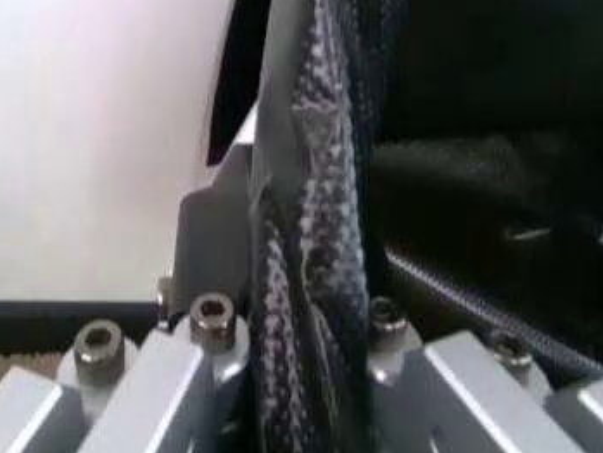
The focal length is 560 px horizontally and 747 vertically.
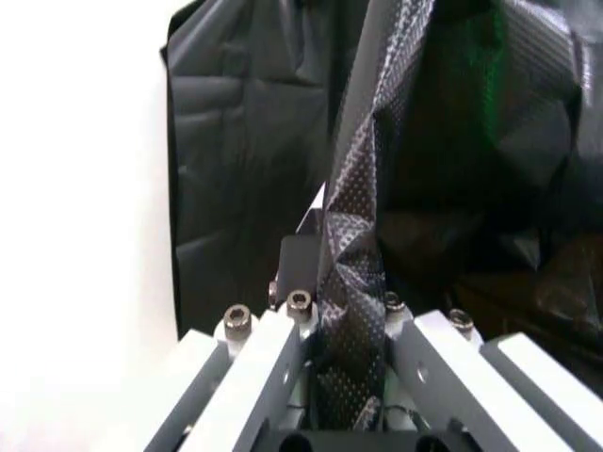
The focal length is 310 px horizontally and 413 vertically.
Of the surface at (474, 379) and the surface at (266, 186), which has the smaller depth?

The closer one is the surface at (474, 379).

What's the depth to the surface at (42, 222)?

It's 29.8 cm away.

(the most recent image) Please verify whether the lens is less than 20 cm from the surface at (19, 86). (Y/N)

N

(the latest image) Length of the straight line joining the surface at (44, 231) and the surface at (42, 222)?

Estimated: 0.9 cm.

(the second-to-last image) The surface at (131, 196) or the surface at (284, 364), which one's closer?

The surface at (284, 364) is in front.

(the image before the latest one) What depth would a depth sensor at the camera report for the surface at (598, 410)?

It's roughly 8.1 cm from the lens.

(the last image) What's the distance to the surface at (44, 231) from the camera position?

30.2 cm.

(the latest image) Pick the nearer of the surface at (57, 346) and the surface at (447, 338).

Should be the surface at (447, 338).

